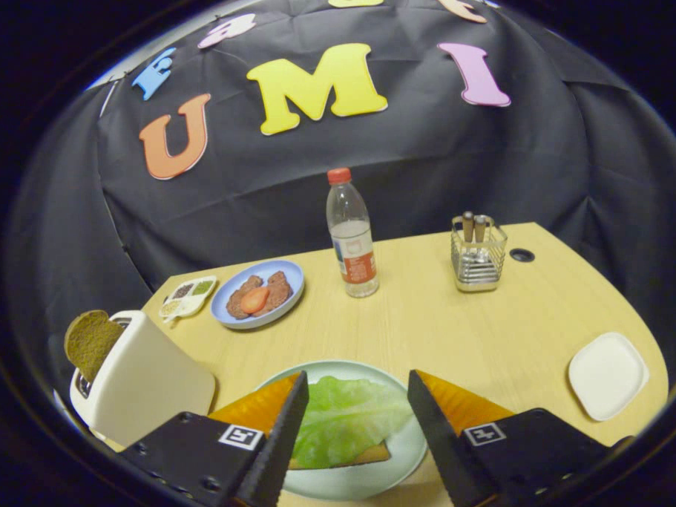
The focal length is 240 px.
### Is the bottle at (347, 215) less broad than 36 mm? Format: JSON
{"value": false}

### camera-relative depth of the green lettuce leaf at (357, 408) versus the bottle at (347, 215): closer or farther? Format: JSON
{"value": "closer"}

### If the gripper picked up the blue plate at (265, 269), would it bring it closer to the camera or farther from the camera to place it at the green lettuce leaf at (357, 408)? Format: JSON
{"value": "closer"}

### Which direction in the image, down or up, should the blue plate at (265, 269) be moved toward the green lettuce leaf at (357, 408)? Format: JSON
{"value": "down"}

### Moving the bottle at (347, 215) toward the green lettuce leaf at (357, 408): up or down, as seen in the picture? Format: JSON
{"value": "down"}

